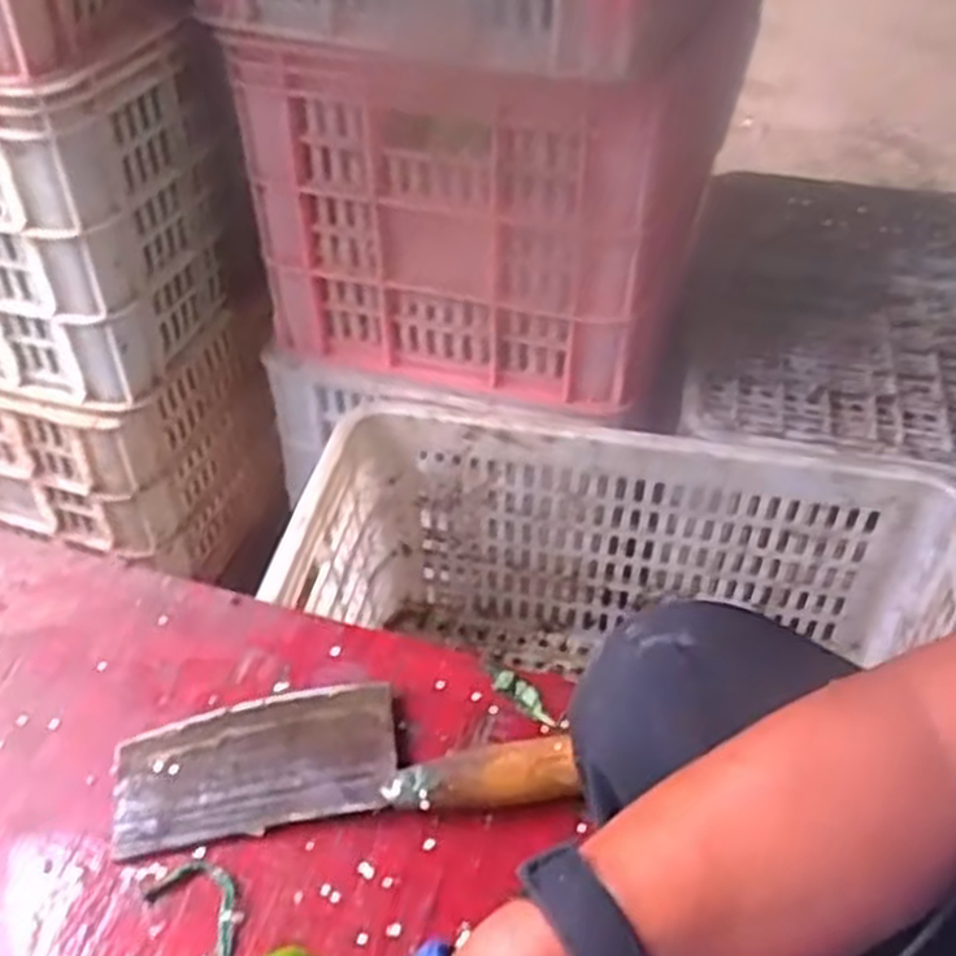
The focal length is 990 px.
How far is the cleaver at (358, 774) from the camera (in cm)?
53.9
